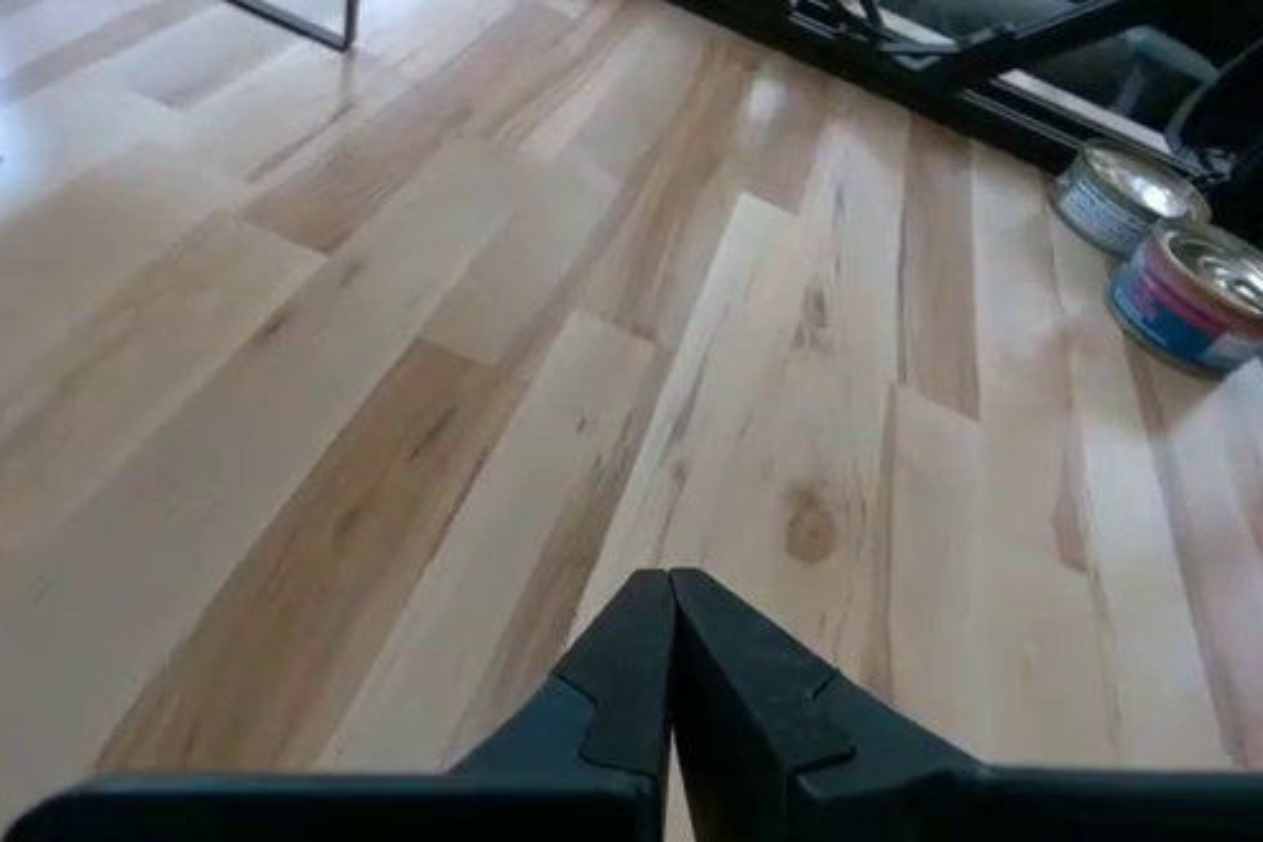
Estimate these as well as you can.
the carried tin located at <1210, 304> width (real) (mm): 80
the carried tin located at <1210, 304> distance to camera (mm): 413
